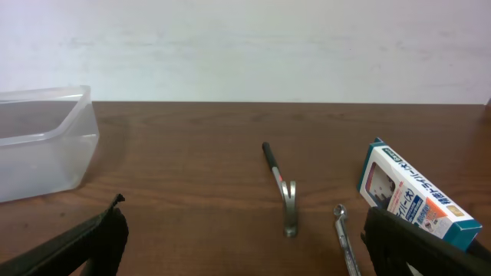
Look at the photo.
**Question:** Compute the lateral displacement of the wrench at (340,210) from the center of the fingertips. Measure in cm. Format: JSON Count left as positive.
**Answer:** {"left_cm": -12.2}

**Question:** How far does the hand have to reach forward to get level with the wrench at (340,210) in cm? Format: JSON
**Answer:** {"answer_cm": 17.8}

